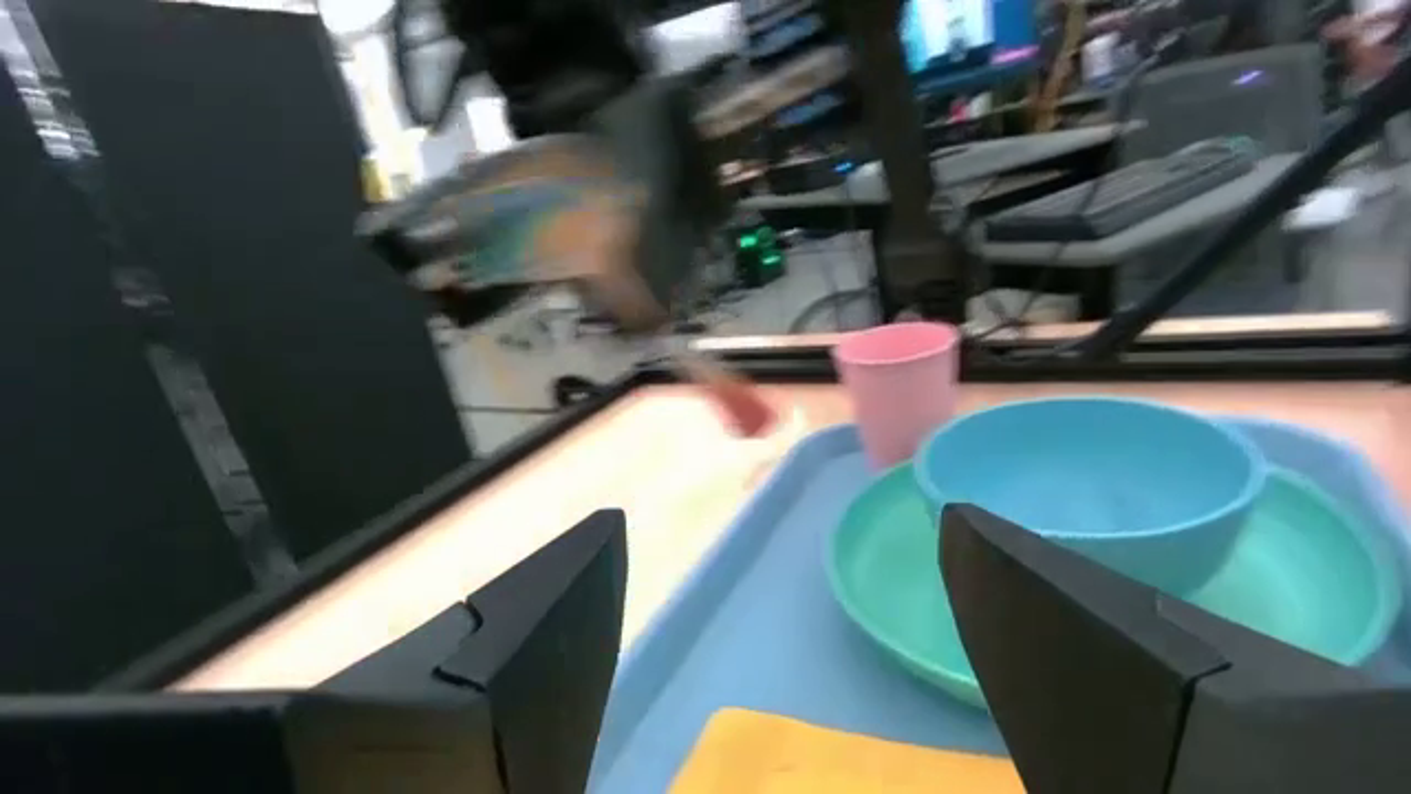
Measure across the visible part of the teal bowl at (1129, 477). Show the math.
Physical size ≈ 15.2 cm
Edge pixels: (945, 426), (1245, 524)
Apparent size = √((1245 − 945)² + (524 − 426)²) = 316 px
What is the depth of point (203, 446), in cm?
201.7
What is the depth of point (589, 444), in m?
0.74
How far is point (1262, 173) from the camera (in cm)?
105.0
